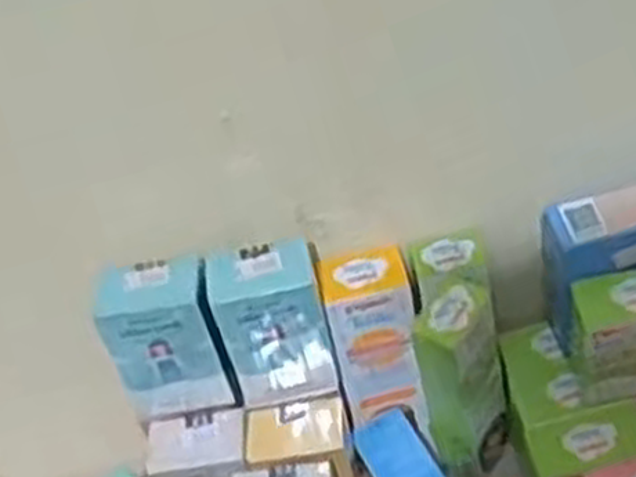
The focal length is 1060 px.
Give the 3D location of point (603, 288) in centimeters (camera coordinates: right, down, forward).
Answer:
(13.4, 2.4, 49.2)

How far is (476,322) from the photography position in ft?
1.629

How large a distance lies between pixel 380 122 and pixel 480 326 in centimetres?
14.2

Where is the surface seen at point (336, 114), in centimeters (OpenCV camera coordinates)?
(1.1, -7.0, 59.8)

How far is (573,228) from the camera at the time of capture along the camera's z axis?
49.3cm

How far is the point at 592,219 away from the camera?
49.3 centimetres

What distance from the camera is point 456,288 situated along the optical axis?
0.500 metres

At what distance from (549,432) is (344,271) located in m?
0.128

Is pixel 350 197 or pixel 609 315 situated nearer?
pixel 609 315

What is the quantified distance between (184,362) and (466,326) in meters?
0.134

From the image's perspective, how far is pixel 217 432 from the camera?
0.536 m

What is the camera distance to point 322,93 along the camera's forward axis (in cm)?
59.7

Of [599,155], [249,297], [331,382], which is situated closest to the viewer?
[249,297]

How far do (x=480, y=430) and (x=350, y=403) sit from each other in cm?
6.9

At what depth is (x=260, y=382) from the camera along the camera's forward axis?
0.535 m

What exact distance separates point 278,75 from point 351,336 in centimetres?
16.1

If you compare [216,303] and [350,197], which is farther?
[350,197]

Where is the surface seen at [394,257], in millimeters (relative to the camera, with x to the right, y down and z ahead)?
(38, 10, 527)

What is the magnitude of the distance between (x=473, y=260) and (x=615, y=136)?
0.509 ft

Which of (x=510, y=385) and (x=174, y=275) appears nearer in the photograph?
(x=174, y=275)

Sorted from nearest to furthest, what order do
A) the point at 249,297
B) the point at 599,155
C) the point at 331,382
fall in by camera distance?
the point at 249,297 → the point at 331,382 → the point at 599,155

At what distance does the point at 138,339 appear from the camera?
1.634ft

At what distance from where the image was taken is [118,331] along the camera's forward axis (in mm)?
493
